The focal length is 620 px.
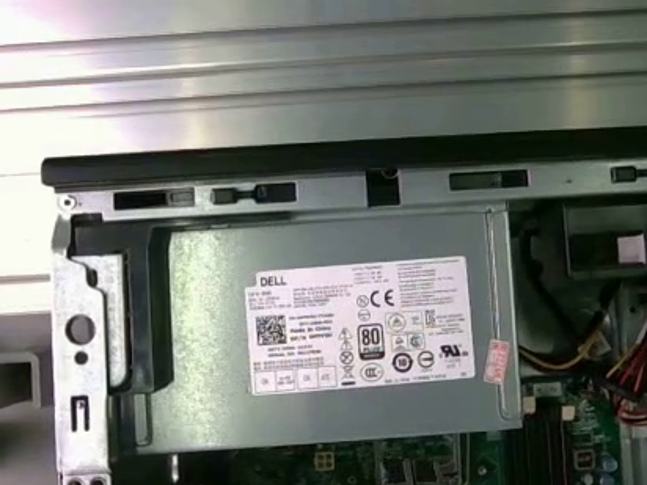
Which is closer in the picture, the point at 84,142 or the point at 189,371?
the point at 189,371

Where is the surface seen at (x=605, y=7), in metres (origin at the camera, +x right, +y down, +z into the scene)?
(0.178, -0.149, 0.379)

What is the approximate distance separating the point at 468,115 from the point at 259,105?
5.04 inches

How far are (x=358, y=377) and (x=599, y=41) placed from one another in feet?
0.94

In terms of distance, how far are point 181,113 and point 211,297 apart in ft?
0.66

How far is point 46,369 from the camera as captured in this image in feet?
1.11

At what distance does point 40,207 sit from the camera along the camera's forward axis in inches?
15.18

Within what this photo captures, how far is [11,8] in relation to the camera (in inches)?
15.51

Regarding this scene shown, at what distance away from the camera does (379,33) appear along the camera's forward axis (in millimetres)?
383

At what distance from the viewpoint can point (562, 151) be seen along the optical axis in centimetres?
20.5

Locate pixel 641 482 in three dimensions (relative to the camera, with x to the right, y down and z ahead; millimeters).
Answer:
(191, 144, 355)

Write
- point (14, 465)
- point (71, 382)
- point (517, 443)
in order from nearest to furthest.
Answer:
point (71, 382) → point (517, 443) → point (14, 465)

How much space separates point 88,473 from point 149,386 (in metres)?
0.03

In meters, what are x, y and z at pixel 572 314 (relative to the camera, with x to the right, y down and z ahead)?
(0.149, 0.043, 0.360)

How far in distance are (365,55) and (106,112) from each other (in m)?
0.16

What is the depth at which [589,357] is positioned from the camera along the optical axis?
0.34 m

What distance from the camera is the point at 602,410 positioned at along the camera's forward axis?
1.130 feet

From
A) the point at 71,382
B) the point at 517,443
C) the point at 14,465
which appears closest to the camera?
the point at 71,382

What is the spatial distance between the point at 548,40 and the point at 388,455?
0.885 feet

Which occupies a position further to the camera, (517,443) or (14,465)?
(14,465)

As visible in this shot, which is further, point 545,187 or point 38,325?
point 38,325

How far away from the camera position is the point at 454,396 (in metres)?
0.21

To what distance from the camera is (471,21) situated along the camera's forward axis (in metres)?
0.38
